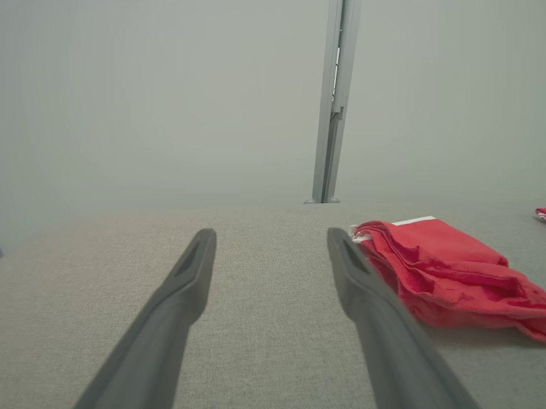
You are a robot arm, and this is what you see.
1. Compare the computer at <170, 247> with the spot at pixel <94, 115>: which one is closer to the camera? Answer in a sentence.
I don't see a computer.
2. Locate any garment and estimate the distance from the camera (mm).
<452, 278>, 216mm
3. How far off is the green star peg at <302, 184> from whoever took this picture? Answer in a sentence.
I can't find the green star peg in this picture.
